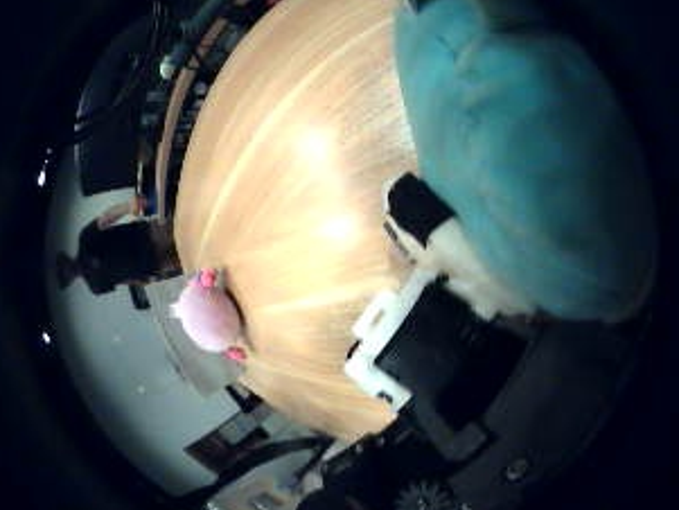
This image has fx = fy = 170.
Find which of the point at (x=344, y=208) and the point at (x=199, y=289) lies farther from the camera.

the point at (x=199, y=289)

Find which of the point at (x=280, y=359) and the point at (x=319, y=152) lies farther from the camera.

the point at (x=280, y=359)

Find which of the point at (x=244, y=305) and the point at (x=316, y=197) lies farther from the camera.

the point at (x=244, y=305)

How far does the camera sit from the point at (x=210, y=122)? (in cm)

around 18.5 cm

